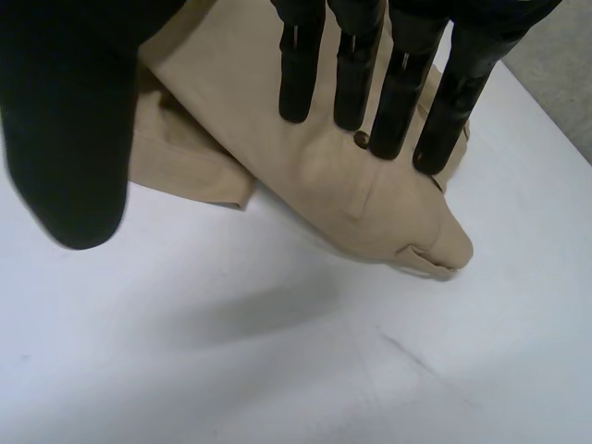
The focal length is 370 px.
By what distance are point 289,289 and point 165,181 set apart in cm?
11.5

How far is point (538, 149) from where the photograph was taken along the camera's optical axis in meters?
0.522

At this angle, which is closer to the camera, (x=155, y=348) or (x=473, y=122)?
(x=155, y=348)

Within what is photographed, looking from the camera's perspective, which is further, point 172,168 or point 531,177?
point 531,177

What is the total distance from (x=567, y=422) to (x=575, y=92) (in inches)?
21.24

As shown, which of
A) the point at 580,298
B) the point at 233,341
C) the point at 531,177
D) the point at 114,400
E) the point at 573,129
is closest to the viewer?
the point at 114,400

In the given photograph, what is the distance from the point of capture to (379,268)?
11.14 inches

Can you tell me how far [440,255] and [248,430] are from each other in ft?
0.608

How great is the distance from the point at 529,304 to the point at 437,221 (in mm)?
132

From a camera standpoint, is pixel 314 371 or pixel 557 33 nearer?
pixel 314 371

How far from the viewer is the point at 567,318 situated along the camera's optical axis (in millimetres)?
334

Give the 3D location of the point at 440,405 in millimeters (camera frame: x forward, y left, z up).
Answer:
(239, -98, -123)

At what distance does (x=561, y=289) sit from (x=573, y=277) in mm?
32

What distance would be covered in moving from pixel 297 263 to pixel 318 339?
5.4 centimetres

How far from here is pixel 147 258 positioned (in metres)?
0.221

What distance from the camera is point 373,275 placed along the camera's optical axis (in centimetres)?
27.7

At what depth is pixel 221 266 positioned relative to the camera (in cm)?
23.6

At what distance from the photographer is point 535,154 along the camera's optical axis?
506mm

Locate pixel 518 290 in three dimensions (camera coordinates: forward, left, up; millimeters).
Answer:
(329, -205, -65)

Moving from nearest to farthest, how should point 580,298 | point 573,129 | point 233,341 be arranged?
point 233,341, point 580,298, point 573,129

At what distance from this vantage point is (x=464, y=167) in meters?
0.408

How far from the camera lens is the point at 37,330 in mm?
183

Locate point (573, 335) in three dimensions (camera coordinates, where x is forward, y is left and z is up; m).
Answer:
(0.324, -0.252, -0.105)
